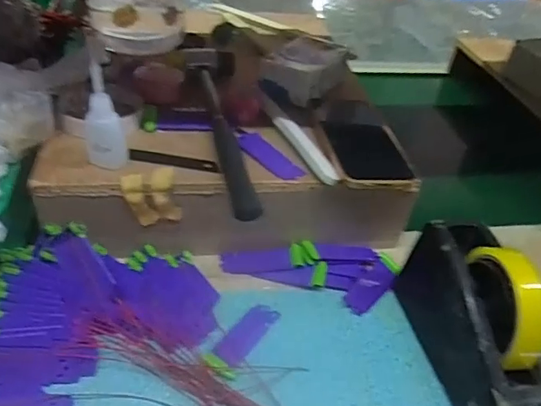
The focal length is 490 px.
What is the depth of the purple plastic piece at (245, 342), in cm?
41.6
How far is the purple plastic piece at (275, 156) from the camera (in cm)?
46.7
